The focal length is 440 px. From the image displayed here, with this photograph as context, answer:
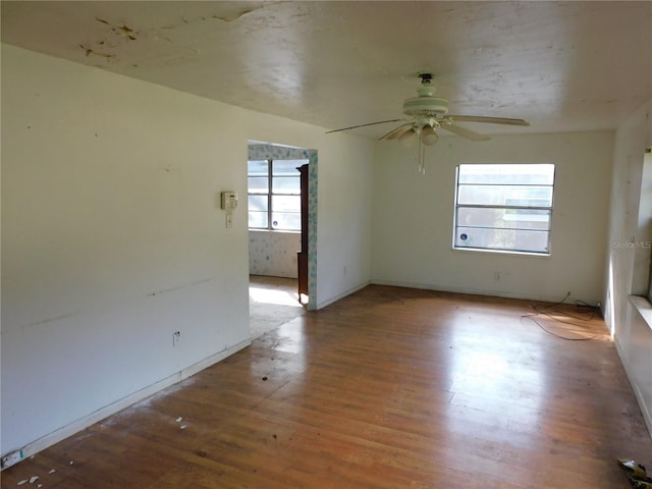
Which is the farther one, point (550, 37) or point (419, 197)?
point (419, 197)

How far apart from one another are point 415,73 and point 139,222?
2.07 meters

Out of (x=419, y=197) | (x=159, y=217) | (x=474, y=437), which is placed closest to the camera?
(x=474, y=437)

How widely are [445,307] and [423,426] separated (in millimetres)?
3041

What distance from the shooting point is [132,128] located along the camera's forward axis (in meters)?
2.98

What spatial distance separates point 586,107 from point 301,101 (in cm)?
247

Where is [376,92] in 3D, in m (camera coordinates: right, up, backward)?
(0.37, 1.12, -3.27)

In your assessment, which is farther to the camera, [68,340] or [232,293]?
[232,293]

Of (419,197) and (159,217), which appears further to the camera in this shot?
(419,197)

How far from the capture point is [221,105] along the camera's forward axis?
3.72 metres

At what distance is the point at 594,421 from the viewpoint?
2906mm

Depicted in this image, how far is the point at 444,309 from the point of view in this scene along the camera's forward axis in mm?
5613

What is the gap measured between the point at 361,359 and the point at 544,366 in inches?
61.6

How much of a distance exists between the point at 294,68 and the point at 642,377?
3.12m

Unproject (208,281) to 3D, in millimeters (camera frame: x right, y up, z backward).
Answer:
(-994, -314, -3756)

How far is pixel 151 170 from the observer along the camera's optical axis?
3.14m

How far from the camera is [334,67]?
8.63 ft

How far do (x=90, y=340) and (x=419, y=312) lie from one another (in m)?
3.76

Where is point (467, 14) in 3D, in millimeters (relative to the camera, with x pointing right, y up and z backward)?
(574, 935, -1810)

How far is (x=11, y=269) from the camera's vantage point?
2.34 meters

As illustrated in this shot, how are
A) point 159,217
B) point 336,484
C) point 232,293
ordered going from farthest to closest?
1. point 232,293
2. point 159,217
3. point 336,484

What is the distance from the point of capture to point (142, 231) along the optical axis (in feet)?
10.2

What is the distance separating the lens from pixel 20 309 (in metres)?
2.39
